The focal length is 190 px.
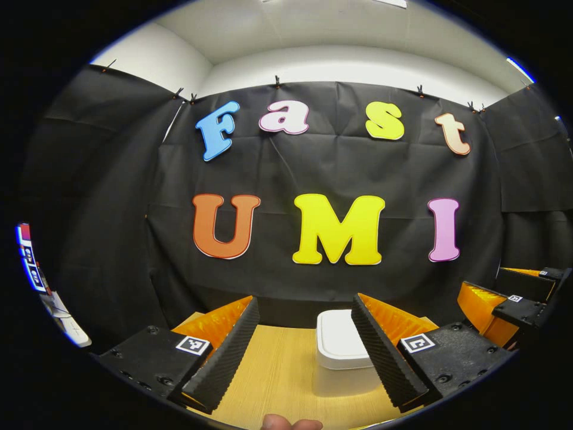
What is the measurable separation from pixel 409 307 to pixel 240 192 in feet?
2.707

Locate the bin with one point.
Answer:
[339,343]

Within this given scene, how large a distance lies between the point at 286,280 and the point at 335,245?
0.708 feet

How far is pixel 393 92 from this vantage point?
1.945ft

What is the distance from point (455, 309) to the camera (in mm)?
486

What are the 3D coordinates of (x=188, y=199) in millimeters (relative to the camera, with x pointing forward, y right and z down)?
(678, -387, -71)

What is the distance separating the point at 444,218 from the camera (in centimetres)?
53.3

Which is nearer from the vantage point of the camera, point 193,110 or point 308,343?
point 308,343

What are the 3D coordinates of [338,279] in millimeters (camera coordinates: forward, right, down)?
(601, 173, 252)

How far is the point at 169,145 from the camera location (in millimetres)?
704

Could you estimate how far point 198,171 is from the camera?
2.241 feet

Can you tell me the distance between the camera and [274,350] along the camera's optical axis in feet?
1.494

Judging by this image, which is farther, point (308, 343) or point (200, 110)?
point (200, 110)

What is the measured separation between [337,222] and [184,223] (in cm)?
57.3

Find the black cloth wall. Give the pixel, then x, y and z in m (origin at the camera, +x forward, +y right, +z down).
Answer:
(322,166), at (0.619, 0.117, -0.185)

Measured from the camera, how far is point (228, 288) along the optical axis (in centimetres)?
64.4

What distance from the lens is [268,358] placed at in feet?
1.336

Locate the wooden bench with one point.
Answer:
[279,376]

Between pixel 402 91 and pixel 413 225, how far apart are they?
719 mm
